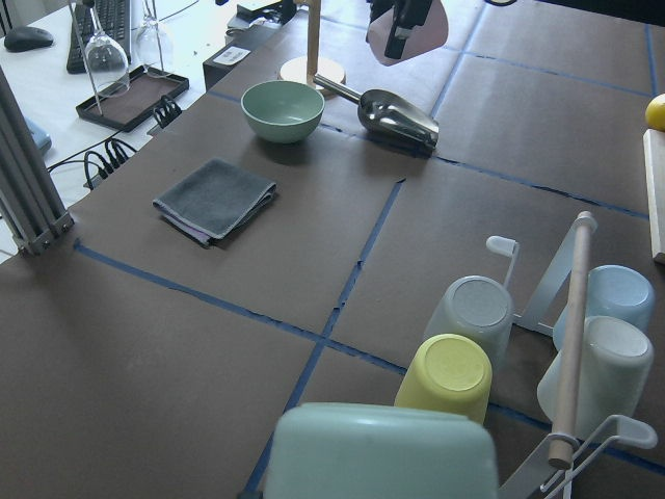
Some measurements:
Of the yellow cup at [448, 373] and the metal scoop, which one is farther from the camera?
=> The metal scoop
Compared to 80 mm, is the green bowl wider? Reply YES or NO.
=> YES
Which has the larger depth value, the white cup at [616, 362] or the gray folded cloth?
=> The gray folded cloth
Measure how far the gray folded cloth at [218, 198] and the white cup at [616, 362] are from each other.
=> ~538 mm
